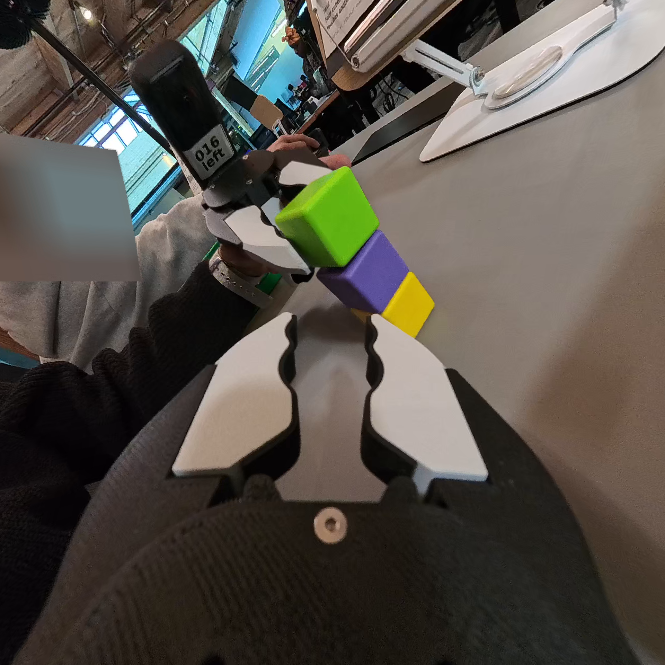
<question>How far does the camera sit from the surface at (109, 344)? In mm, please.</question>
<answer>It's 675 millimeters away.</answer>
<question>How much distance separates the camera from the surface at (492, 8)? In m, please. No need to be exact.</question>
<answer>Roughly 2.39 meters from the viewpoint.</answer>
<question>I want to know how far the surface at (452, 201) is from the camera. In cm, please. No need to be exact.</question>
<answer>It's 29 centimeters away.</answer>
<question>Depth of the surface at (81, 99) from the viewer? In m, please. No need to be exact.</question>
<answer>About 4.36 meters from the camera.</answer>
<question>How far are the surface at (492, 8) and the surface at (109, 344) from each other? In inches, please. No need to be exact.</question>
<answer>Estimated: 149 inches.</answer>
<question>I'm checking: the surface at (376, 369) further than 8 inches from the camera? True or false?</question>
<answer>False</answer>
